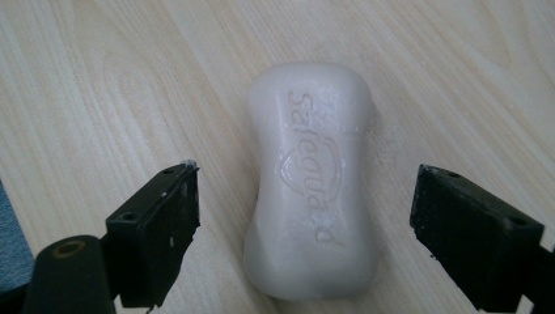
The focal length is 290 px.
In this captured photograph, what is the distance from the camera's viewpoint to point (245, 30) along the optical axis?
5.63 inches

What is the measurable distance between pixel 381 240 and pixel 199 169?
89 mm

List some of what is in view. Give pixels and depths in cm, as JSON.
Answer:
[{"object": "soap bar", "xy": [312, 177], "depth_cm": 10.2}]

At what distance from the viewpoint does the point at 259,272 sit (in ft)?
0.341

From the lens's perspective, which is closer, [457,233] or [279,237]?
[457,233]

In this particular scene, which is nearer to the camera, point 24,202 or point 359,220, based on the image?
point 359,220

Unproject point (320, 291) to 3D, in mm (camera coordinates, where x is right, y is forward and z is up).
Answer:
(15, 101, -48)

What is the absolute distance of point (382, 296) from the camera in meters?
0.125

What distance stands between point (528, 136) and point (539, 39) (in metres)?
0.051

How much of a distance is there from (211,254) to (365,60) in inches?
4.64

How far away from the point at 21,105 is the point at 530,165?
0.800 feet

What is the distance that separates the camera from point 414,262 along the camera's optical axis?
0.127 m

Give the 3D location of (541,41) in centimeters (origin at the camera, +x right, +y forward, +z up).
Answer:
(13.1, 14.1, 5.7)

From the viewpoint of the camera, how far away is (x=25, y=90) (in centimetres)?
13.8

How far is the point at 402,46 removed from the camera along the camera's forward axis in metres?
0.141

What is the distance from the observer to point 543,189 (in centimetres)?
13.0

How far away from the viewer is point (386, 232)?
129mm

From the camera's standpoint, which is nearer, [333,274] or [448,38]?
[333,274]
